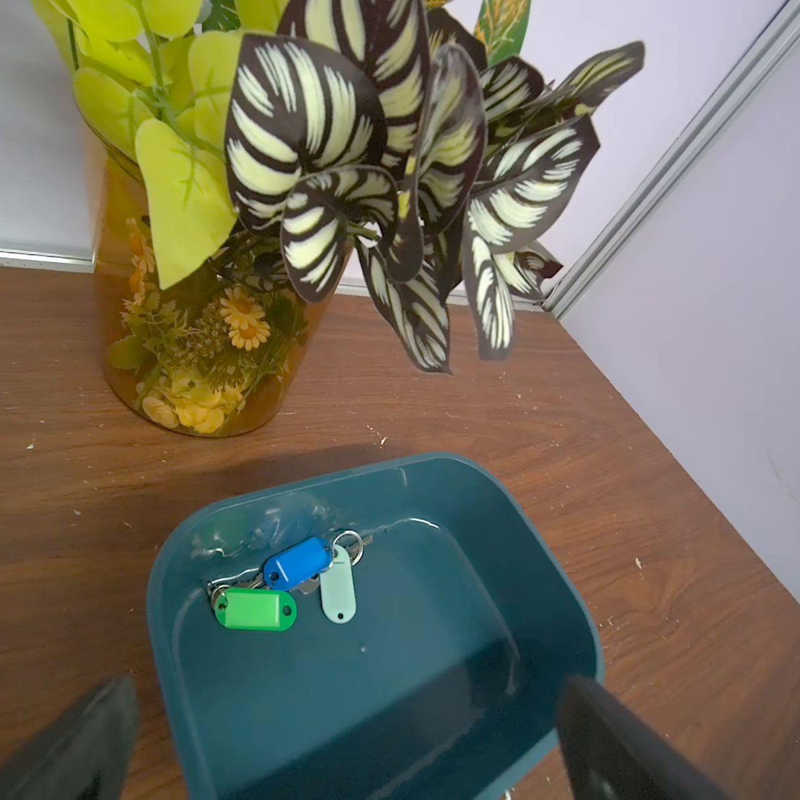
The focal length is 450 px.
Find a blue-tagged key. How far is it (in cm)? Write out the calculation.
Position in the image: (299, 565)
Endpoints: (264, 582), (329, 549)
Size in pixels = sqrt((329 - 264)**2 + (582 - 549)**2) = 73 px
Physical size ~ 4.5 cm
Depth = focal length * physical size / size in pixels = 450 * 4.5 / 73 = 27.7 cm
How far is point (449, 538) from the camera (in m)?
0.356
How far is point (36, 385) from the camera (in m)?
0.306
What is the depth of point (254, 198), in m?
0.132
